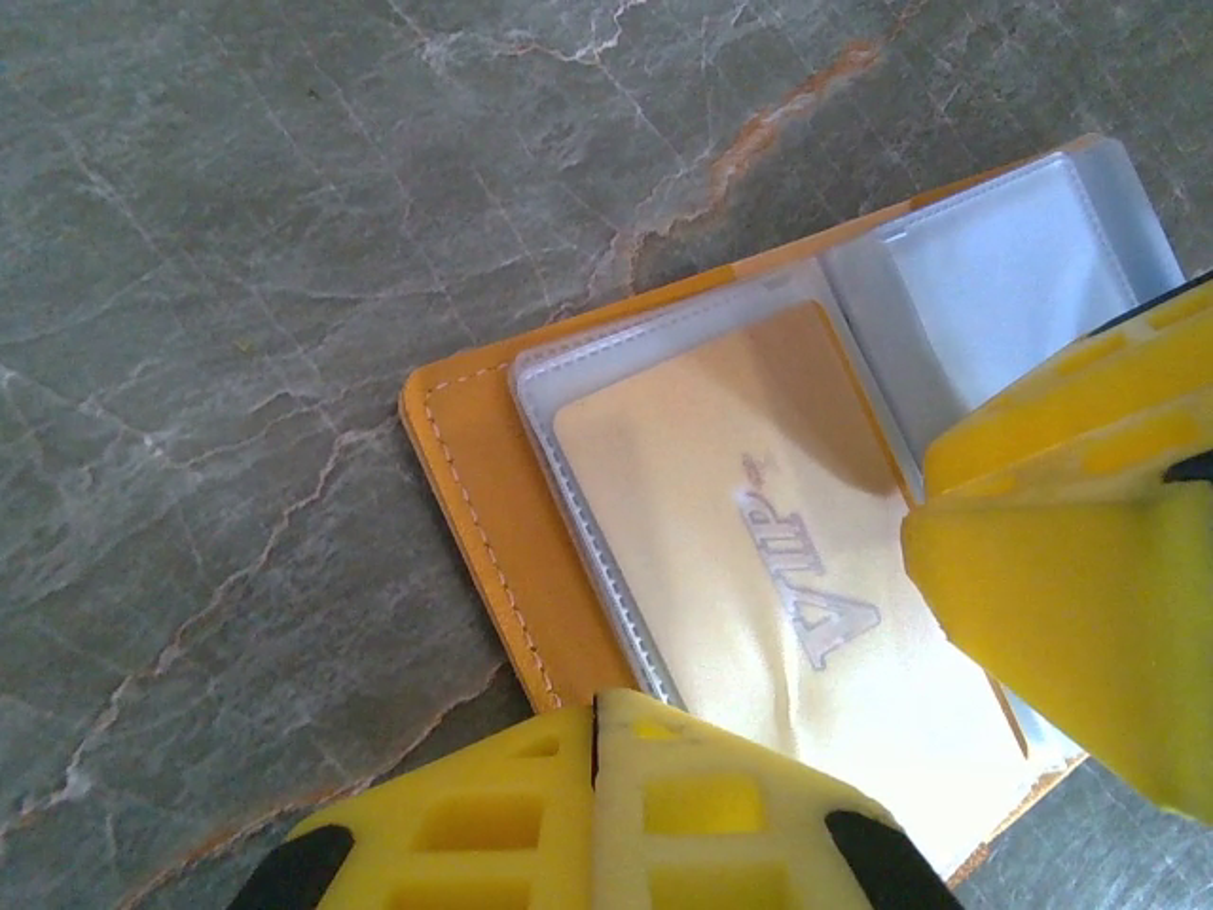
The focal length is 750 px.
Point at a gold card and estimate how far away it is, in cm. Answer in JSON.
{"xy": [734, 473], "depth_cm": 11.0}
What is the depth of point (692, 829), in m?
0.072
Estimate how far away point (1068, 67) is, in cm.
16.9
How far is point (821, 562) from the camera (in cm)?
11.3
